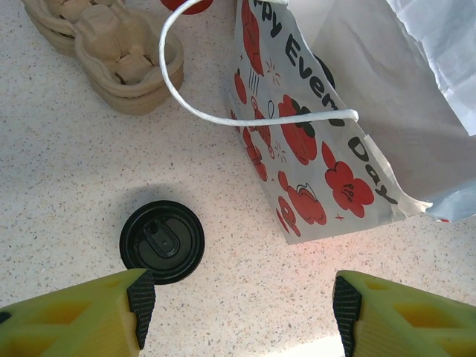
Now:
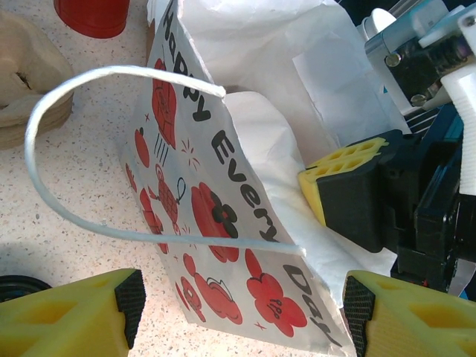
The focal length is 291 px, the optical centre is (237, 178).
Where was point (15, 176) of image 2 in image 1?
[153, 136]
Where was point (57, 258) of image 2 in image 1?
[189, 194]
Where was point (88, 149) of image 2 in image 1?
[199, 108]
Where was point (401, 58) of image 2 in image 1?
moved
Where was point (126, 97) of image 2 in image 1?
[222, 59]
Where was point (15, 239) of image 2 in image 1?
[160, 180]
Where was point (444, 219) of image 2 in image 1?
moved
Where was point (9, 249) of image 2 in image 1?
[157, 188]
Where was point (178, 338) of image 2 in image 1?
[288, 257]
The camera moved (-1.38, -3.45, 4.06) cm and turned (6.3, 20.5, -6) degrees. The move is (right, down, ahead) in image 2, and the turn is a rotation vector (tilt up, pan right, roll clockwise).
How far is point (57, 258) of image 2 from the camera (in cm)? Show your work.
Same point in image 1: (189, 194)
Lens distortion: small
Without the rotation = (189, 194) rotated by (-6.3, -20.5, 6) degrees = (65, 219)
Parallax in y = 219 - 258 = -39 px
Pixels from centre = 219 - 178 = 41 px
Depth = (focal length * move down - pixels from centre * move ahead) / parallax = (291 * (-3.45) - 41 * 4.06) / (-39) = (-1003.95 - 166.46) / (-39) = -1170.41 / (-39) = 30.0 cm
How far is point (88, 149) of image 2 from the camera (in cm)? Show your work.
Same point in image 1: (199, 108)
Lens distortion: small
Without the rotation = (199, 108) rotated by (-6.3, -20.5, 6) degrees = (92, 126)
Parallax in y = 126 - 149 = -23 px
Pixels from centre = 126 - 178 = -52 px
Depth = (focal length * move down - pixels from centre * move ahead) / parallax = (291 * (-3.45) - (-52) * 4.06) / (-23) = (-1003.95 - (-211.12)) / (-23) = -792.83 / (-23) = 34.5 cm
